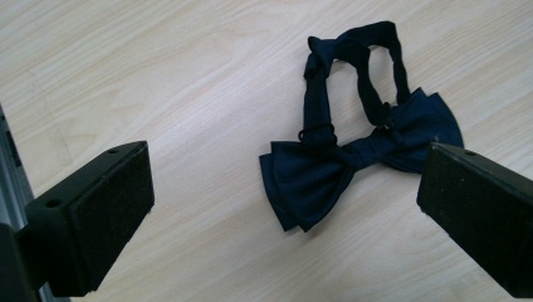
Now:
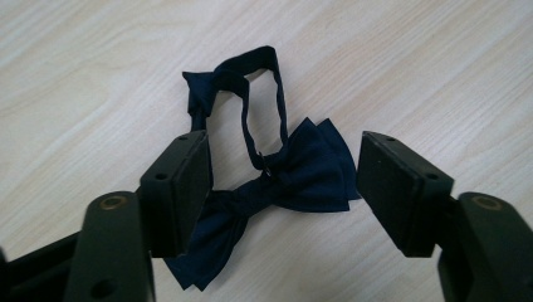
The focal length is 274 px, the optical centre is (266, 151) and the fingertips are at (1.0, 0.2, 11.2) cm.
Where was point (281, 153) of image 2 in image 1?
[394, 115]
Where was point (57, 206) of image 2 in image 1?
[177, 145]
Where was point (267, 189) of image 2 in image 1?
[379, 144]
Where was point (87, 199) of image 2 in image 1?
[204, 141]
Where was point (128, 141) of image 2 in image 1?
[246, 96]
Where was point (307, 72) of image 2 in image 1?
[417, 51]
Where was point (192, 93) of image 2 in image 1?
[316, 56]
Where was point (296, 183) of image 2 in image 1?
[407, 142]
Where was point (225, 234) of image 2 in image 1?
[331, 184]
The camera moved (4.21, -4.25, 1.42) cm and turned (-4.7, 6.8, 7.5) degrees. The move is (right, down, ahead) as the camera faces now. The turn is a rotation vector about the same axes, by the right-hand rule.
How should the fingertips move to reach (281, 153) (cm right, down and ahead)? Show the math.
Match in image 1: (394, 115)
Lens distortion: small
With the camera's turn undone = (394, 115) rotated by (4.7, -6.8, -7.5) degrees = (351, 80)
Disparity in y = 80 − 153 = -73 px
Pixels from centre = 80 − 151 = -71 px
Depth = (focal length × move down − pixels from centre × move ahead) ÷ disparity = (274 × (-4.25) − (-71) × 1.42) ÷ (-73) = (-1164.5 − (-100.82)) ÷ (-73) = -1063.68 ÷ (-73) = 14.6 cm
Right of the camera = (x − centre x) × depth ÷ focal length = (281 − 266) × 14.6 ÷ 274 = 0.8 cm
Down from the camera = (y − centre y) × depth ÷ focal length = (153 − 151) × 14.6 ÷ 274 = 0.1 cm
Offset = (right, down, depth) − fingertips = (0.8, 0.1, 14.6) − (1.0, 0.2, 11.2) = (-0.2, -0.1, 3.4) cm
Is that point where the fingertips would close? no
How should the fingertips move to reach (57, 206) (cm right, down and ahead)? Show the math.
Match in image 1: (177, 145)
Lens distortion: small
With the camera's turn undone = (177, 145) rotated by (4.7, -6.8, -7.5) degrees = (138, 136)
Disparity in x = 138 − 57 = 81 px
Pixels from centre = 138 − 266 = -128 px
Depth = (focal length × move right − pixels from centre × move ahead) ÷ disparity = (274 × 4.21 − (-128) × 1.42) ÷ 81 = (1153.54 − (-181.76)) ÷ 81 = 1335.3 ÷ 81 = 16.5 cm
Right of the camera ≈ -12.8 cm
Down from the camera ≈ 3.4 cm
Offset = (right, down, depth) − fingertips = (-12.8, 3.4, 16.5) − (1.0, 0.2, 11.2) = (-13.8, 3.2, 5.3) cm
Is that point where the fingertips would close? no
